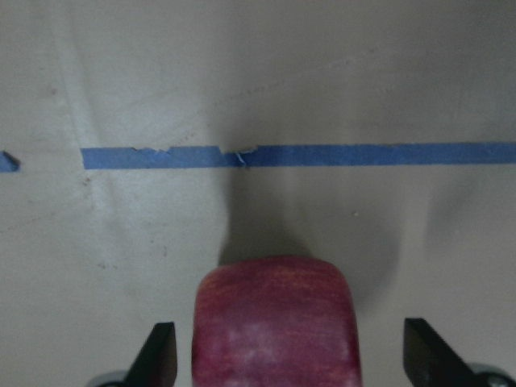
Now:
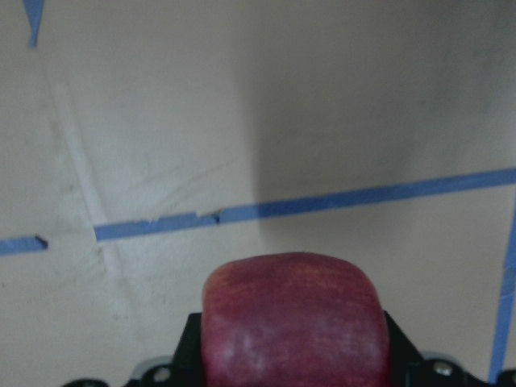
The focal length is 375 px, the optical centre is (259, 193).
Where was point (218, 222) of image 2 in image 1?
[247, 164]
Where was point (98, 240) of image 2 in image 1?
[86, 167]
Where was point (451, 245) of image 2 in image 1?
out of view
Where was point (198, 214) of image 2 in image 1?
[222, 150]
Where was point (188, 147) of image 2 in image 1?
[221, 53]
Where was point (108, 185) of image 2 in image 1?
[104, 93]
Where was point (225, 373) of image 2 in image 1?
moved
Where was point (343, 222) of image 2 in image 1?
[410, 184]
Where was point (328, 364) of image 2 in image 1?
moved
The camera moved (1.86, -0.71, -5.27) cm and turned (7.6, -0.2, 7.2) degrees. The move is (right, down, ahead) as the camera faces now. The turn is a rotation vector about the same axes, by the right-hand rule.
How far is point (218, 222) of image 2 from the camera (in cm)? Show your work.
Same point in image 1: (247, 164)
Lens distortion: small
Without the rotation = (247, 164) rotated by (-7.6, 0.2, -7.2) degrees = (248, 215)
Shift in x = 248 - 218 = 30 px
Pixels from centre = 248 - 259 = -11 px
Depth = (focal length * move right - pixels from centre * move ahead) / shift = (375 * 1.86 - (-11) * (-5.27)) / 30 = (697.5 - 57.97) / 30 = 639.53 / 30 = 21.3 cm
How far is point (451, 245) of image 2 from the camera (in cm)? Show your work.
Same point in image 1: out of view, so can't triangulate
Estimated depth ~ 22.6 cm
